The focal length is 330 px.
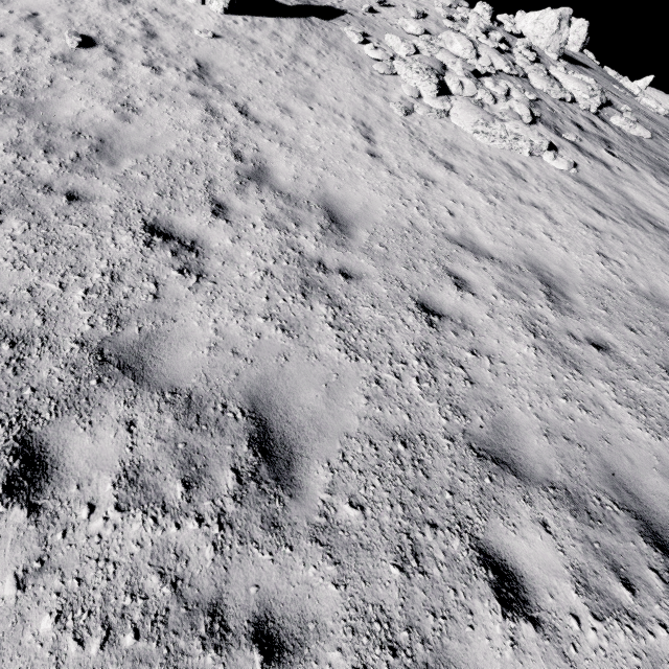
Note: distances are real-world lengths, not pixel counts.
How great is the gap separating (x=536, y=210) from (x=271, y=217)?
20.7 feet

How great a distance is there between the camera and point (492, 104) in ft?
37.7

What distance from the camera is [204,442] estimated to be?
315cm

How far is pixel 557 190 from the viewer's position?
870 cm

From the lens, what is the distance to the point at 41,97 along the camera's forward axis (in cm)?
623

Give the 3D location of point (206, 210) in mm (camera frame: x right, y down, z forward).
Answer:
(-2035, -1969, 5316)

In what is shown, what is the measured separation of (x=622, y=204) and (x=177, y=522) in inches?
495

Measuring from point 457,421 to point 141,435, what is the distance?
3324 mm

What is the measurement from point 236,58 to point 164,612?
11585 millimetres

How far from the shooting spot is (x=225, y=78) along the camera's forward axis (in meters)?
8.16

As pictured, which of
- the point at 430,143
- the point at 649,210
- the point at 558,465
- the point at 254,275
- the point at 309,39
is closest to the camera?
the point at 558,465

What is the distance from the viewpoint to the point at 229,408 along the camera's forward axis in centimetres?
342

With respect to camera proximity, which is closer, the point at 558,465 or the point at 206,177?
the point at 558,465

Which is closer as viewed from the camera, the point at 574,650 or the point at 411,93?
the point at 574,650

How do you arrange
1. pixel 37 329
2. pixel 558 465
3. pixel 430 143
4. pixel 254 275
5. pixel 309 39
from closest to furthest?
pixel 37 329 < pixel 558 465 < pixel 254 275 < pixel 430 143 < pixel 309 39

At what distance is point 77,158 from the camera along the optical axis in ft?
17.8

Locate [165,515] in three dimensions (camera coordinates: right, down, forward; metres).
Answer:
(-1.37, 1.47, 2.72)

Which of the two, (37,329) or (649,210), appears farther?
(649,210)

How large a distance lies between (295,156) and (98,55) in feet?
17.0

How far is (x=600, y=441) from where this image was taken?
4.16 meters

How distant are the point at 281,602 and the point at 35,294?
409 centimetres

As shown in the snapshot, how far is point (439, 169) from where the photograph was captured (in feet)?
26.3

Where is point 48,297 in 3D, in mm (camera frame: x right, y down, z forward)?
(-3248, -422, 3801)
